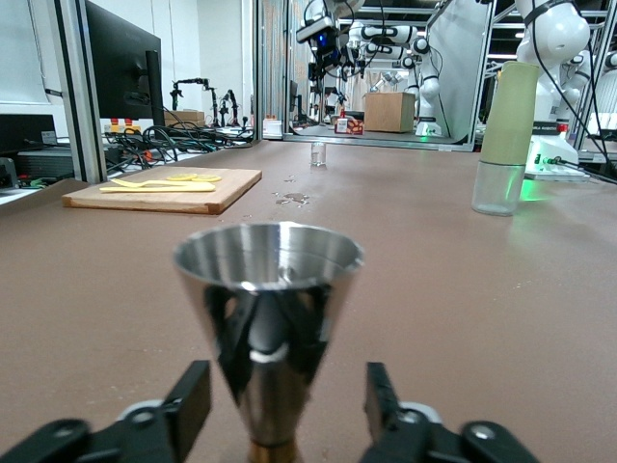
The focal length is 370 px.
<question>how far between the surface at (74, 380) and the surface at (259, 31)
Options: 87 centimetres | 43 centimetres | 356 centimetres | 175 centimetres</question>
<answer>175 centimetres</answer>
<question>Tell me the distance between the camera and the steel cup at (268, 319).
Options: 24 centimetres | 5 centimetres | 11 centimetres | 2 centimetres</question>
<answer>11 centimetres</answer>
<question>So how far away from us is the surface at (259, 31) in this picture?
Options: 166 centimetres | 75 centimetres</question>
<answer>166 centimetres</answer>
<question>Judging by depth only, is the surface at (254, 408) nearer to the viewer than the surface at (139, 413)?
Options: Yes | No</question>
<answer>No</answer>
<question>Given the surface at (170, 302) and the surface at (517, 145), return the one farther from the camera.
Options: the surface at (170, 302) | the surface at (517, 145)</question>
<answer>the surface at (517, 145)</answer>
